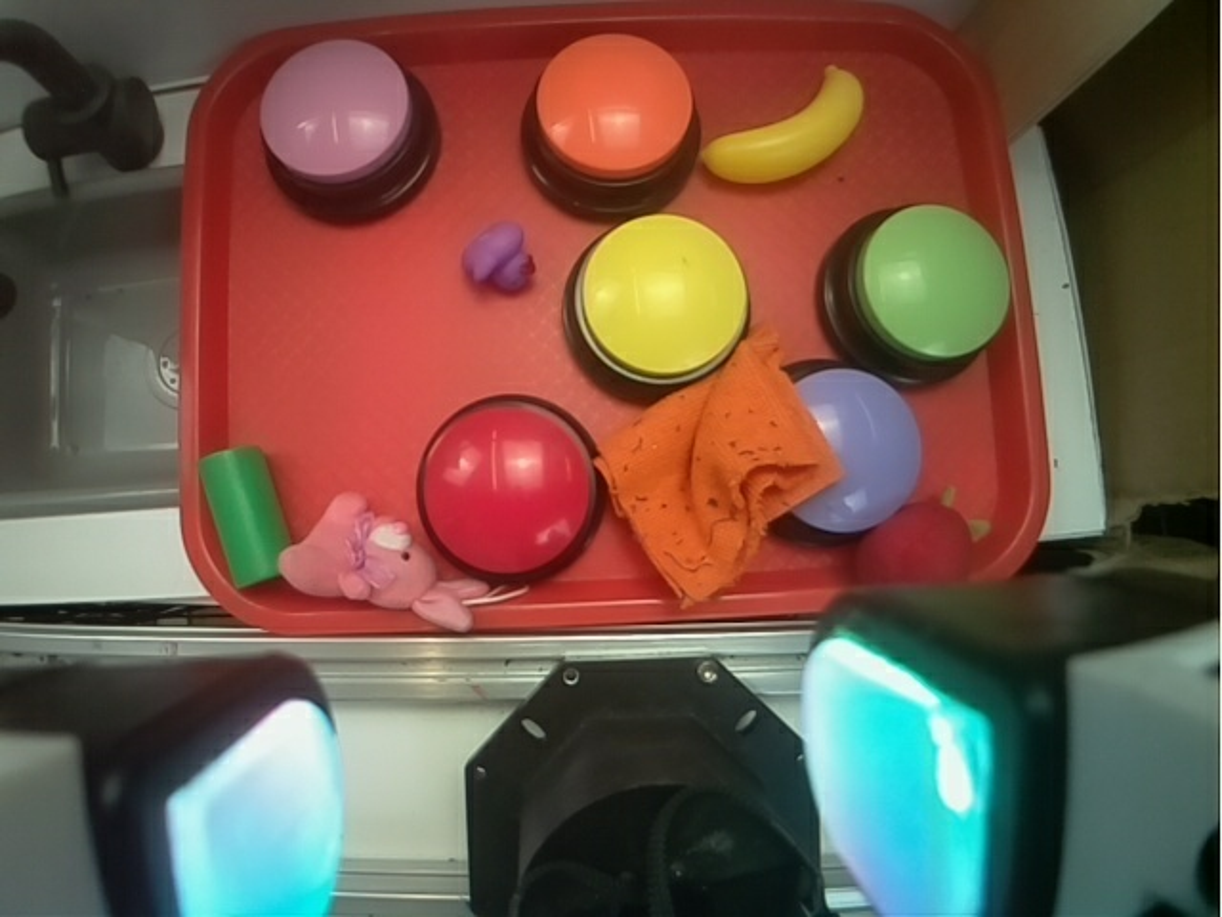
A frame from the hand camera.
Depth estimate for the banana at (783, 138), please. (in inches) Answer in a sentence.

The estimated depth of the banana at (783, 138) from the camera is 11.4 inches.

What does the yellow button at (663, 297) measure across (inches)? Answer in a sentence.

The yellow button at (663, 297) measures 3.0 inches across.

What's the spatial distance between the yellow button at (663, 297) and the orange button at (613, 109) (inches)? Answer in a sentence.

The yellow button at (663, 297) and the orange button at (613, 109) are 3.6 inches apart.

